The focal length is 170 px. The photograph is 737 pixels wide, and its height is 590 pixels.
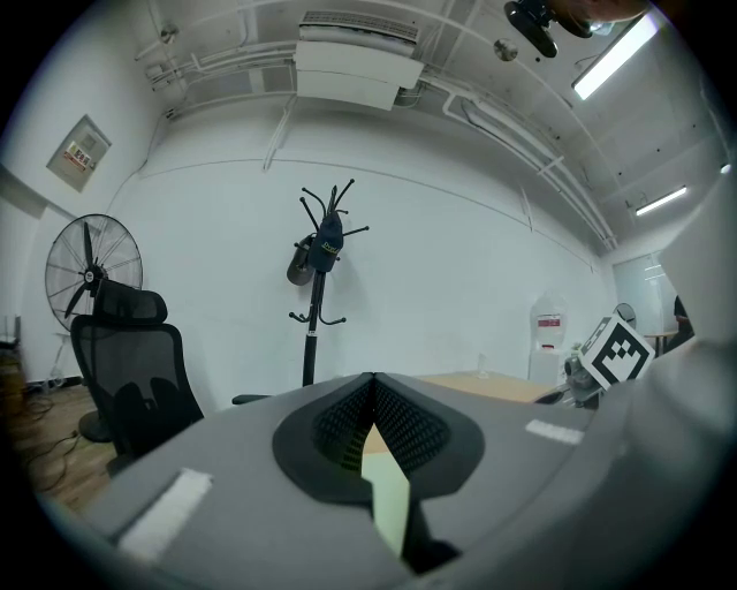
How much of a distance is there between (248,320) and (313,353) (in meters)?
0.436

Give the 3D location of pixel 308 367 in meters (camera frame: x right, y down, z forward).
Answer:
(-0.266, 0.315, 0.671)

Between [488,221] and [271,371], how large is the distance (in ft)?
6.312

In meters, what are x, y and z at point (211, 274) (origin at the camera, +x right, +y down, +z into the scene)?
(-0.921, -0.098, 0.789)

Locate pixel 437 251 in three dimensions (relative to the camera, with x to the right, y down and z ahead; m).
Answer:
(0.437, -0.269, 1.108)

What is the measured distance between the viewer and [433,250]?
3.619 feet

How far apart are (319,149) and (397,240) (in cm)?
95.3

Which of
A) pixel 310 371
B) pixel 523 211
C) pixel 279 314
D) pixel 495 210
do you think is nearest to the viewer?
pixel 310 371

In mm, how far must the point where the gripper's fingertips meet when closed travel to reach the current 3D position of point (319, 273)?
684

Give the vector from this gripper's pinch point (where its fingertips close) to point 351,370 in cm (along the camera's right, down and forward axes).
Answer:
(-11.3, 36.5, 76.3)

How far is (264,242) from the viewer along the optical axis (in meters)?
0.887

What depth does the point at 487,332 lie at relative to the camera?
1.094 metres

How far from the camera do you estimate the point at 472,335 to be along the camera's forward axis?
3.485 feet

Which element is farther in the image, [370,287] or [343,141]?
[343,141]

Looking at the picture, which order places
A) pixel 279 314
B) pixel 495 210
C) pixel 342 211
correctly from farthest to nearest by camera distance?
pixel 495 210 → pixel 342 211 → pixel 279 314

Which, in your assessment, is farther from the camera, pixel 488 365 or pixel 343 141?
pixel 343 141

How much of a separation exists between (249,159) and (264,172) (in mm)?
218

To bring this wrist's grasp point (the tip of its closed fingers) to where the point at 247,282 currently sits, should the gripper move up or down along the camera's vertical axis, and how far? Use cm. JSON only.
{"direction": "up", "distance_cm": 10.3}

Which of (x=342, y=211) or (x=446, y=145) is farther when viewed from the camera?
(x=446, y=145)

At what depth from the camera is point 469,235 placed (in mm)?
1201

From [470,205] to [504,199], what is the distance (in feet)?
2.038

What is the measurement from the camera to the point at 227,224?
85.0 cm

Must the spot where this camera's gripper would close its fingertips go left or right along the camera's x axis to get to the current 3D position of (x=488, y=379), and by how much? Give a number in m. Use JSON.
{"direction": "right", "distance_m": 0.652}

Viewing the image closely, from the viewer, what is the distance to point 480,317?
1.099 m

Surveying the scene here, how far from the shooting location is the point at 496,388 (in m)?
0.663

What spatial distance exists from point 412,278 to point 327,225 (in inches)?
23.06

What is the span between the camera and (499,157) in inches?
63.57
